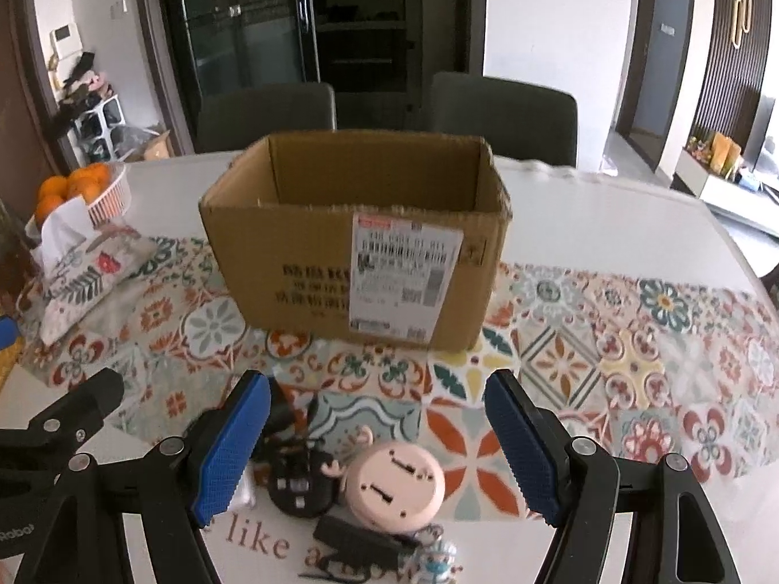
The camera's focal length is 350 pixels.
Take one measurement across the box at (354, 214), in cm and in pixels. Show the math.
Real size ≈ 21.0 cm
Edge pixels: (343, 340), (363, 130)
Size in the image = √((363 − 343)² + (340 − 130)²) = 211 px
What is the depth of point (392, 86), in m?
2.563
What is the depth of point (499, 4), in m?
0.957
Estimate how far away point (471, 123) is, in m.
0.734
